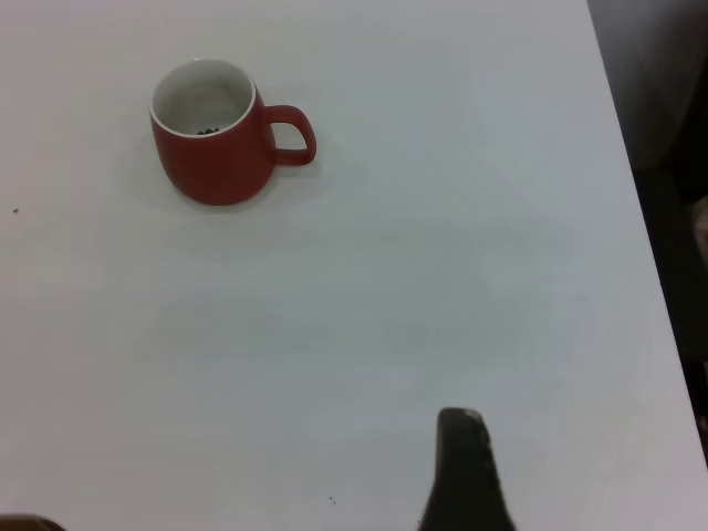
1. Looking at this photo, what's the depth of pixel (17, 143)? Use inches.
23.8
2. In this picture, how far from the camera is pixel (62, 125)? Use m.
0.613
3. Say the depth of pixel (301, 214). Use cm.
56.1
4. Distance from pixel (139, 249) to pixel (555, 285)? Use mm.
332
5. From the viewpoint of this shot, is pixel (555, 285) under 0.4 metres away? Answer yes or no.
No
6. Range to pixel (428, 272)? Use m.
0.531
